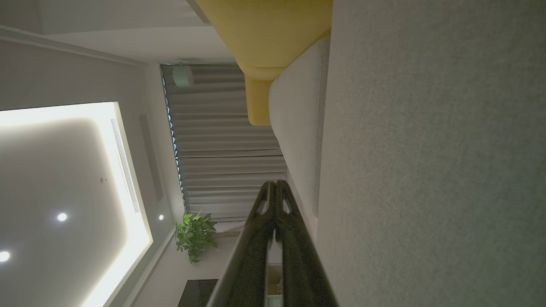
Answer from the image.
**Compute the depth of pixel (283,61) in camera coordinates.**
About 120.3 centimetres.

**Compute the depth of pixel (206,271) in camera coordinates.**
About 316.5 centimetres.

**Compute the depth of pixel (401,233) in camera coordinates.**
About 16.8 centimetres.

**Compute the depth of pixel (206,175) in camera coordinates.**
About 406.0 centimetres.

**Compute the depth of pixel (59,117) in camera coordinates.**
About 197.0 centimetres.

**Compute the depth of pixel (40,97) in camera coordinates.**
About 173.3 centimetres.

